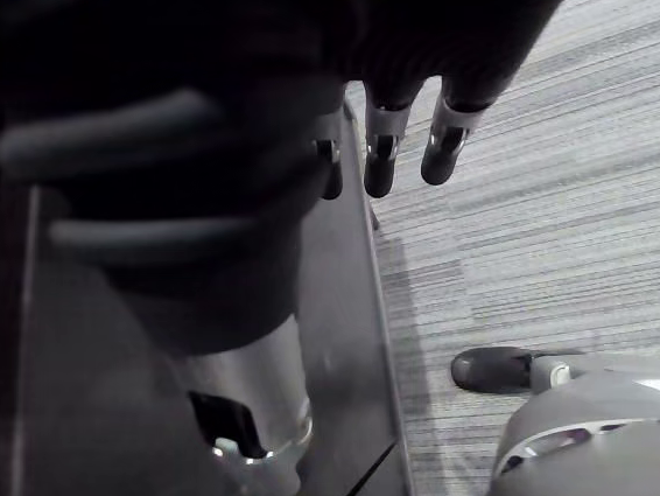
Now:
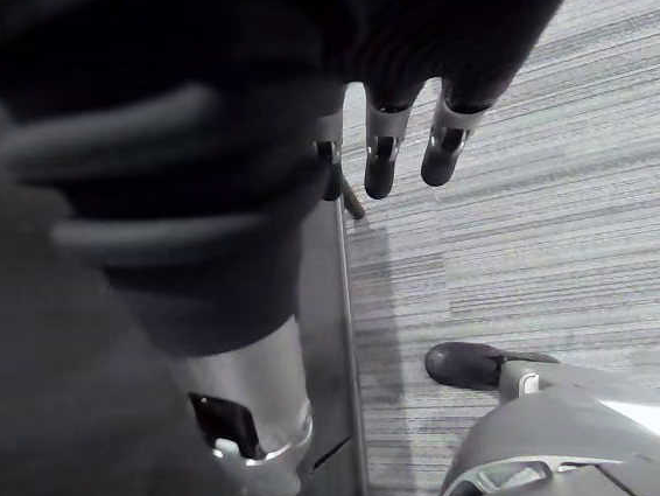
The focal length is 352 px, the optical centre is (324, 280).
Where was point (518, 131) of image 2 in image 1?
[526, 140]
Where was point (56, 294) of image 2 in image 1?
hidden
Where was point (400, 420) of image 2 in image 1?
[428, 432]
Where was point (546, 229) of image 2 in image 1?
[562, 232]
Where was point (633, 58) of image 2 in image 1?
[632, 68]
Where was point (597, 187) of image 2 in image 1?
[609, 189]
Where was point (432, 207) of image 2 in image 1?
[446, 215]
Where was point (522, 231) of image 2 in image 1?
[539, 235]
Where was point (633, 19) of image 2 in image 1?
[628, 32]
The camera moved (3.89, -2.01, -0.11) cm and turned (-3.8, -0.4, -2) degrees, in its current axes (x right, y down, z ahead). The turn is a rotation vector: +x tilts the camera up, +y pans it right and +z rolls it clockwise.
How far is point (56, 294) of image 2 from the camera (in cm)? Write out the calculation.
Match in image 1: hidden, so can't triangulate
Depth by eye ≈ 10.9 cm
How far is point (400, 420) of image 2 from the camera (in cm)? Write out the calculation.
Match in image 1: (428, 432)
Lens distortion: small
Without the rotation = (428, 432) rotated by (3.8, 0.4, 2) degrees = (423, 409)
Shift in x = 423 − 400 = 23 px
Pixels from centre = 423 − 324 = 99 px
Depth = (focal length × move right − pixels from centre × move ahead) / shift = (352 × 3.89 − 99 × (-0.11)) / 23 = (1369.28 − (-10.89)) / 23 = 1380.17 / 23 = 60.0 cm
